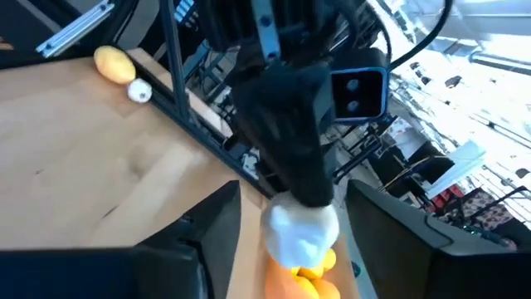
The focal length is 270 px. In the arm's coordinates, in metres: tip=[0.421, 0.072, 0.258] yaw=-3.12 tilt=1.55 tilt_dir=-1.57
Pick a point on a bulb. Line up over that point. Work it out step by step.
Bulb: at (300, 232)
Going straight down, the gripper lands: below the picture
Gap right in the picture ≈ 0.019 m
Gap up in the picture ≈ 0.005 m
Picture right, in the arm's axes = (cos(yaw), sin(yaw)) = (cos(-3.12), sin(-3.12)) = (-1.000, -0.022)
Picture up, in the arm's axes = (-sin(yaw), cos(yaw)) = (0.022, -1.000)
Move = gap right × picture right + gap up × picture up = 0.019 × (-1.000, -0.022) + 0.005 × (0.022, -1.000) = (-0.019, -0.005) m
Target = tip + move = (0.421, 0.072) + (-0.019, -0.005) = (0.402, 0.067) m
Distance to move = √((-0.019)² + (-0.005)²) = 0.01965 m
Lined up already (within 0.02 m)? 0.01965 < 0.02, so yes
